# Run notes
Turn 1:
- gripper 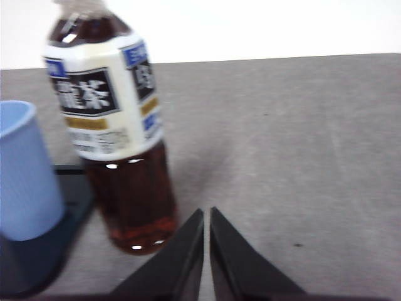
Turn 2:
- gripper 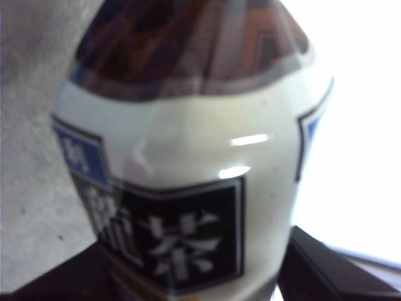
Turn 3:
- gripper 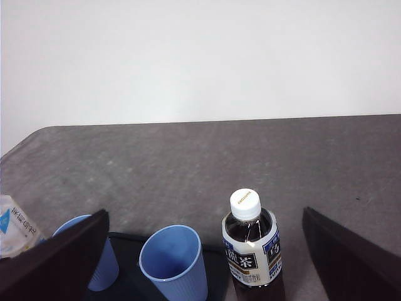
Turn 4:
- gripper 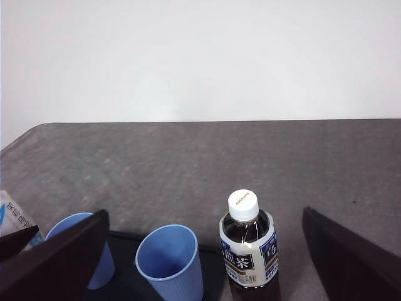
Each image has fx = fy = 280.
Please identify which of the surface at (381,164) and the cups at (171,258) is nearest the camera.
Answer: Comparing the surface at (381,164) with the cups at (171,258), the nearer to the camera is the cups at (171,258).
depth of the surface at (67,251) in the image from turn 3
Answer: The distance from the camera to the surface at (67,251) in the image from turn 3 is 91 millimeters.
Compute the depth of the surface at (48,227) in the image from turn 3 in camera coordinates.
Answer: The picture puts the surface at (48,227) in the image from turn 3 at a depth of 602 millimeters.
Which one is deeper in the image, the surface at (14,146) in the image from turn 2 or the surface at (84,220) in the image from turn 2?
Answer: Given the surface at (84,220) in the image from turn 2 and the surface at (14,146) in the image from turn 2, the farther one from the lens is the surface at (84,220) in the image from turn 2.
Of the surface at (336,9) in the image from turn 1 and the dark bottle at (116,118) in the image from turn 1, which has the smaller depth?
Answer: Of the surface at (336,9) in the image from turn 1 and the dark bottle at (116,118) in the image from turn 1, the shallower in depth is the dark bottle at (116,118) in the image from turn 1.
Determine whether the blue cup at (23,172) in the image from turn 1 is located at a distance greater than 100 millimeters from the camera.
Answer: yes
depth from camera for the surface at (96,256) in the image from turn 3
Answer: Measured from the camera, the surface at (96,256) in the image from turn 3 is 111 millimeters away.
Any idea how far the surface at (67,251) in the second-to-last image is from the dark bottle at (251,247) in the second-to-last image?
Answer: Going straight from the surface at (67,251) in the second-to-last image to the dark bottle at (251,247) in the second-to-last image covers 226 millimeters.
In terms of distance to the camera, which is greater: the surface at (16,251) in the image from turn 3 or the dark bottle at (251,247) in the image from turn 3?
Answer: When the surface at (16,251) in the image from turn 3 and the dark bottle at (251,247) in the image from turn 3 are compared by camera distance, the farther is the surface at (16,251) in the image from turn 3.
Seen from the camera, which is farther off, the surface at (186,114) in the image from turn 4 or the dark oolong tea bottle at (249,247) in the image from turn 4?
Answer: Between the surface at (186,114) in the image from turn 4 and the dark oolong tea bottle at (249,247) in the image from turn 4, the greater distance from the camera belongs to the surface at (186,114) in the image from turn 4.
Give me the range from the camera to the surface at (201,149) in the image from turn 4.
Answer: By my estimate, the surface at (201,149) in the image from turn 4 is 722 millimeters from the camera.
